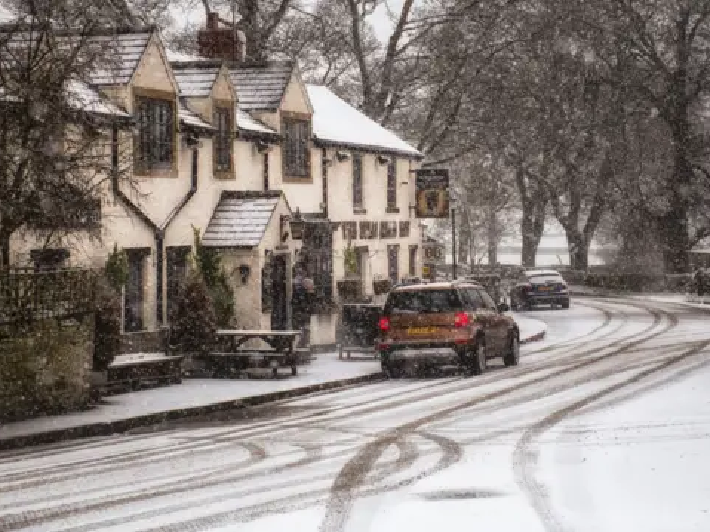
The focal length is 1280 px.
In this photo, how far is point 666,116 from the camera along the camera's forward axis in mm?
58628

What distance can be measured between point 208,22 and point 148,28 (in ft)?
34.0

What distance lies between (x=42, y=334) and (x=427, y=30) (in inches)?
1361

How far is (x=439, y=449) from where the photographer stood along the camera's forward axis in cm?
1454

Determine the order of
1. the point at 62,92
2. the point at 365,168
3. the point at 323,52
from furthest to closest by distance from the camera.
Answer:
1. the point at 323,52
2. the point at 365,168
3. the point at 62,92

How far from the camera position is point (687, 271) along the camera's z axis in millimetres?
60951

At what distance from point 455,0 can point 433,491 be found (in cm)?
4250

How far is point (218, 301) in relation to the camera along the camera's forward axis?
93.2 feet

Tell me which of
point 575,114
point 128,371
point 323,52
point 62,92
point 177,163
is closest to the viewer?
point 62,92

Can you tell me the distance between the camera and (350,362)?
2852 centimetres

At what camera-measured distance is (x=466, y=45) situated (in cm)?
5176

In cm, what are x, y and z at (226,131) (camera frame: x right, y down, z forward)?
(-298, -312, 2968)

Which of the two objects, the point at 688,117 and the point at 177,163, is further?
the point at 688,117

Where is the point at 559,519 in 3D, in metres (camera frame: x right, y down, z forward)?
(1.65, 2.04, 10.31)

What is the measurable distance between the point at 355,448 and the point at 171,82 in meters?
13.9

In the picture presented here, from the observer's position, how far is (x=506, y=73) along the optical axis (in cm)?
5423

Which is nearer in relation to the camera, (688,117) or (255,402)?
(255,402)

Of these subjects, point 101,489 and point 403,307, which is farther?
point 403,307

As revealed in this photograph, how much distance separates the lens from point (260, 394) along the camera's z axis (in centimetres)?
2148

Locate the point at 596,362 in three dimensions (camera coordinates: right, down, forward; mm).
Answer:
(5019, 2001, 26576)

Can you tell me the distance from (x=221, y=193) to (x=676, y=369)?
37.2ft

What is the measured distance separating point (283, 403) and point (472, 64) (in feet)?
109

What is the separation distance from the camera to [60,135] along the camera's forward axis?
18.7m
